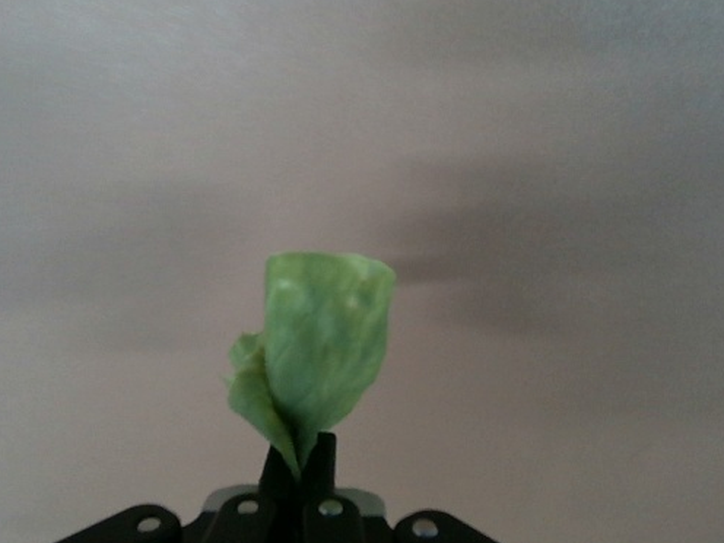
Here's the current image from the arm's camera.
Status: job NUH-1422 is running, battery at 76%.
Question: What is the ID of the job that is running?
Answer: NUH-1422

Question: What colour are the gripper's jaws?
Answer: Black

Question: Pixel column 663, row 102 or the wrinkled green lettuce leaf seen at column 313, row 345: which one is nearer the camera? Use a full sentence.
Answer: Between pixel column 663, row 102 and the wrinkled green lettuce leaf seen at column 313, row 345, the one closer to the camera is the wrinkled green lettuce leaf seen at column 313, row 345.

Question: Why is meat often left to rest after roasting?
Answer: Resting lets the juices settle back into the meat so that fewer run out when it is cut.

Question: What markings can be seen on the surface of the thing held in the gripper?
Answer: It has a few paler spots and blotches on its surface.

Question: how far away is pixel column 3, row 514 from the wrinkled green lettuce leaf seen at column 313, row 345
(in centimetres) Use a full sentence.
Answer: The straight-line distance between the wrinkled green lettuce leaf seen at column 313, row 345 and pixel column 3, row 514 is 38.5 cm.

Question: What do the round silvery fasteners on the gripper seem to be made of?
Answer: Metal

